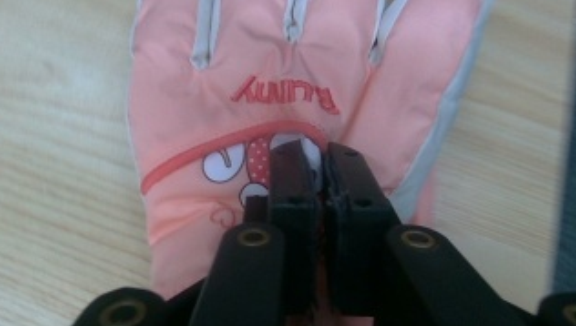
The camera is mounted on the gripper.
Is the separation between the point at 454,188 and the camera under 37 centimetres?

yes

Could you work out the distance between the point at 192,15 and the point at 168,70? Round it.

2 centimetres

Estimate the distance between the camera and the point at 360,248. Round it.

8 centimetres

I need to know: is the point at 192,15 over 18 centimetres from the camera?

no

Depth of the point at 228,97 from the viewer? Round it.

10 centimetres

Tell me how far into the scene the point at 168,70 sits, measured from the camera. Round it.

10 centimetres

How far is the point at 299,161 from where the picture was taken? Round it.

9 centimetres

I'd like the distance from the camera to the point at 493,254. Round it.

14 centimetres

